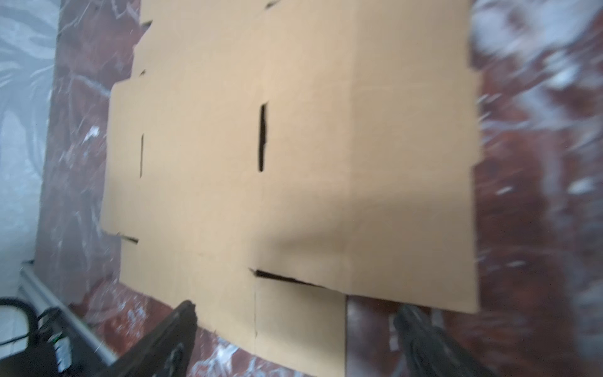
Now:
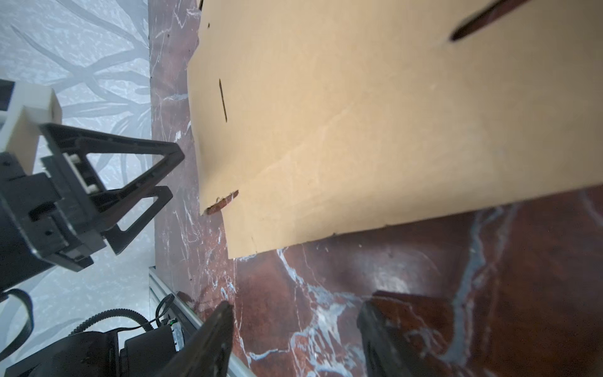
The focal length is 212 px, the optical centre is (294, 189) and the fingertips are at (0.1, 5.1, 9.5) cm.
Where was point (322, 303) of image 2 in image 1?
[222, 342]
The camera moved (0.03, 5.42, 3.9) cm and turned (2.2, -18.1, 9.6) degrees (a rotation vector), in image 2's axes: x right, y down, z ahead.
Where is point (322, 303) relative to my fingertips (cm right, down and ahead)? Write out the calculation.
Same point in image 1: (222, 342)
Lens distortion: small, but non-square pixels can throw off triangulation
Estimated depth: about 11.6 cm
Right of the camera: about 1.5 cm
Down from the camera: about 5.8 cm
Offset = (right, down, depth) - fingertips = (1.5, 5.8, 11.6) - (0.1, 5.1, 9.5) = (1.4, 0.7, 2.1) cm
Between the fingers? no
